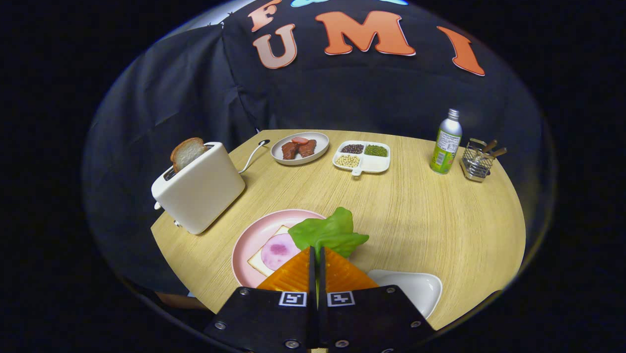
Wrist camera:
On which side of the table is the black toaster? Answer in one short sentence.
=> The toaster is on the left side, but it is white rather than black.
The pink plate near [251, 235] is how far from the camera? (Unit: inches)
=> ~10.7 in.
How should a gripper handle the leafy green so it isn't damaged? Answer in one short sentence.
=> Pinch it gently near a thicker part, since it tears and bruises easily.
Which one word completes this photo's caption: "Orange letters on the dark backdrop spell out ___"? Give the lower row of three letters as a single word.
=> UMI
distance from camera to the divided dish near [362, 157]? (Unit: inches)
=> ~16.7 in.
